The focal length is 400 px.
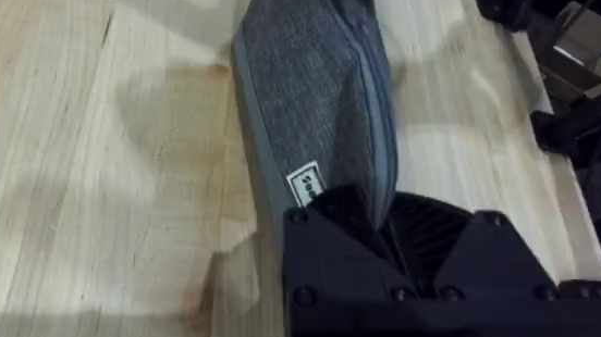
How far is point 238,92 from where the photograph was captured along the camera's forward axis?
292 millimetres

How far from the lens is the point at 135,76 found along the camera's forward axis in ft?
0.873

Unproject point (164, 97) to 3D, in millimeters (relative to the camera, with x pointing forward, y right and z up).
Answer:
(269, -94, 49)

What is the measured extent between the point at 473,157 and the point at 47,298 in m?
0.333

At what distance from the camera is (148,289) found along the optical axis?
22.3cm

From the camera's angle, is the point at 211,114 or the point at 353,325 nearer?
the point at 353,325

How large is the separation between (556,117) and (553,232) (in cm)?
12.3

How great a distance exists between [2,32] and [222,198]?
0.177m

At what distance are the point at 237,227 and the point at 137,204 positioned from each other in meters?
0.063

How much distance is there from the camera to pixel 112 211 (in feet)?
0.755

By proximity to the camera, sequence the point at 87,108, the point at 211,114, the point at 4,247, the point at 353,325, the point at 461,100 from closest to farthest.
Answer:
the point at 353,325 < the point at 4,247 < the point at 87,108 < the point at 211,114 < the point at 461,100

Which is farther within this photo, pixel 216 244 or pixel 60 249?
pixel 216 244

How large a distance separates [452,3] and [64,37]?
0.377 meters

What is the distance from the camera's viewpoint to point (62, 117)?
23.8 centimetres

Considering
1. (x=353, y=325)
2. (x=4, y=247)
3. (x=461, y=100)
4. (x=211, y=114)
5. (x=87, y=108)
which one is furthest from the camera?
(x=461, y=100)

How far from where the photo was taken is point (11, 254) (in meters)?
0.204

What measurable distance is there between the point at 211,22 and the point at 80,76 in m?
0.108

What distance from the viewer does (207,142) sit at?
26.8cm

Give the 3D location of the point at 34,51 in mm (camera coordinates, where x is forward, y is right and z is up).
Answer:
(247, -172, 76)

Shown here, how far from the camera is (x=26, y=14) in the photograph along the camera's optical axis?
0.254 meters

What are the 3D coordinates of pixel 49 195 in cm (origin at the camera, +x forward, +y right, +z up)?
(22.1, -14.4, -1.5)

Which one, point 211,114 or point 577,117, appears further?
point 577,117

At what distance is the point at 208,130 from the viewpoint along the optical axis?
0.892 feet
